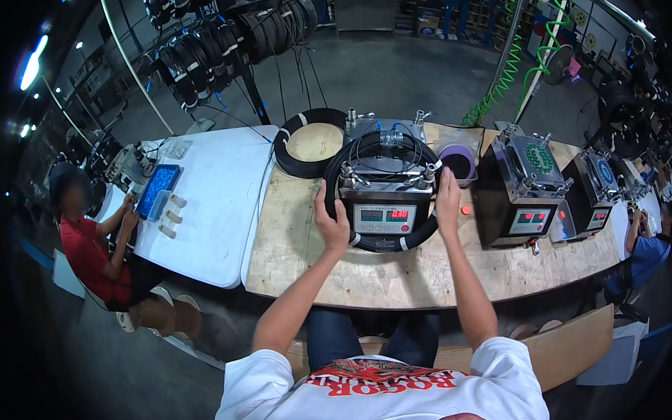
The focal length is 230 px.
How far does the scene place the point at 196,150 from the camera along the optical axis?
1.02m

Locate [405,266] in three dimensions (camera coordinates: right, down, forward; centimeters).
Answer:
(20.1, 16.9, 63.3)

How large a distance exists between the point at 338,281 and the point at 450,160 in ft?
1.72

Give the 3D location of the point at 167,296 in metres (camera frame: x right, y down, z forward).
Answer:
(-1.158, 0.612, 1.134)

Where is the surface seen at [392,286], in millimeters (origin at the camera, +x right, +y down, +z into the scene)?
(159, 223, 613)

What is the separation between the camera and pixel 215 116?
7.811 feet

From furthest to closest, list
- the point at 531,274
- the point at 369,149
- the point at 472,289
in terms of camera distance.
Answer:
1. the point at 531,274
2. the point at 369,149
3. the point at 472,289

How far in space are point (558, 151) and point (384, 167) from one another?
1115 millimetres

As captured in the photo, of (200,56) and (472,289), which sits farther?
(200,56)

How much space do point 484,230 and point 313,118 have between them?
799 millimetres

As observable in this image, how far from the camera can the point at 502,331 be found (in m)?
1.02

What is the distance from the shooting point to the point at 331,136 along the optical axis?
88.2cm

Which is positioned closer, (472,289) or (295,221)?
(472,289)

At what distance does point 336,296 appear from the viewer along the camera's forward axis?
2.013 feet

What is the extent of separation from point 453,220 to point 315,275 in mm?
319

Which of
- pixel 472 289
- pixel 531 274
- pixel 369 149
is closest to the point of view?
pixel 472 289

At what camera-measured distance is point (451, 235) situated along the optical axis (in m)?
0.43

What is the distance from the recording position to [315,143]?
2.864ft

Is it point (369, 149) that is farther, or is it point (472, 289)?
point (369, 149)

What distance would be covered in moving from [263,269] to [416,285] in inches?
18.31

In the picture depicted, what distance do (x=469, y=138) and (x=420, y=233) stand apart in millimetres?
393

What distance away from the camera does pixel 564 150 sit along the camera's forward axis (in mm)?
723

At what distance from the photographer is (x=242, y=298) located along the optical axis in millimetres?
1515
